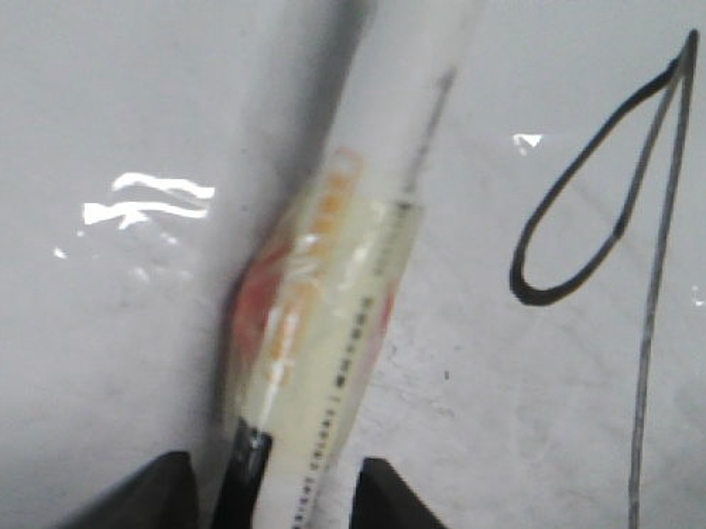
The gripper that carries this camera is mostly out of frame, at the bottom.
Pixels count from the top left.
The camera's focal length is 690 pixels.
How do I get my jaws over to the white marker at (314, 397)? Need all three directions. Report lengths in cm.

0.7 right, 2.3 up, 0.4 back

